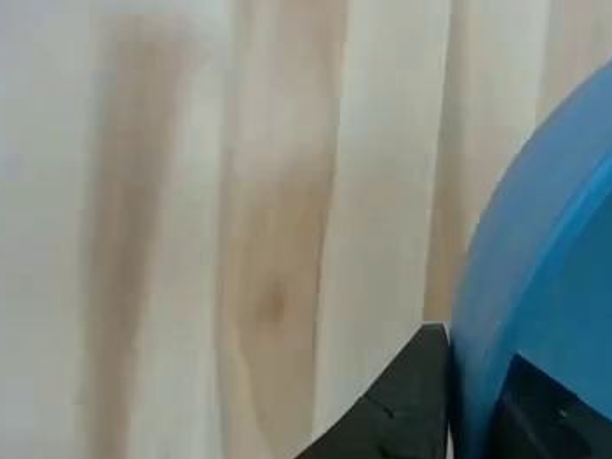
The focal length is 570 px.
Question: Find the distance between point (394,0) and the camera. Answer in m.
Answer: I'd say 0.221 metres.

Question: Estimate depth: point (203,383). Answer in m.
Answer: Roughly 0.221 metres from the viewpoint.

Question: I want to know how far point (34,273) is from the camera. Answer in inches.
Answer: 8.2 inches or so.

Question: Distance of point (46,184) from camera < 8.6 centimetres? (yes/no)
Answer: no

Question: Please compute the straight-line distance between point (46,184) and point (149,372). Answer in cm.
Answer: The distance is about 7.5 centimetres.

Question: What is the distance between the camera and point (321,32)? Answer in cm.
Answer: Roughly 21.8 centimetres from the viewpoint.

